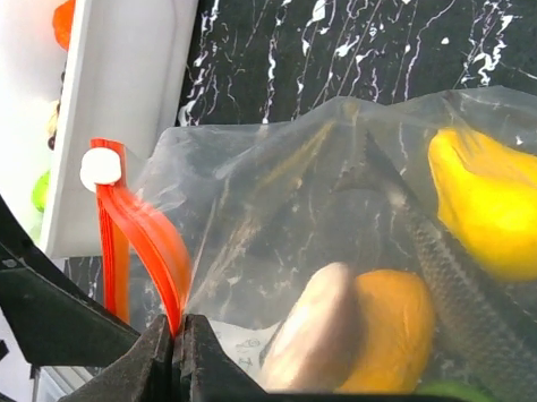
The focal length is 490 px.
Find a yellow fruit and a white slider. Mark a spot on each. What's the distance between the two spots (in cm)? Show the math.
Yellow fruit: at (518, 205), depth ~ 23.0 cm
White slider: at (101, 168), depth ~ 16.4 cm
Offset across the image ~ 18.3 cm
Depth offset = 23.0 - 16.4 = 6.6 cm
Straight-line distance = sqrt(offset across the image**2 + depth offset**2) = sqrt(18.3**2 + 6.6**2) = 19.5 cm
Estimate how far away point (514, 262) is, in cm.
23.7
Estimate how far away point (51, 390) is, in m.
0.809
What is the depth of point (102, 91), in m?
0.465
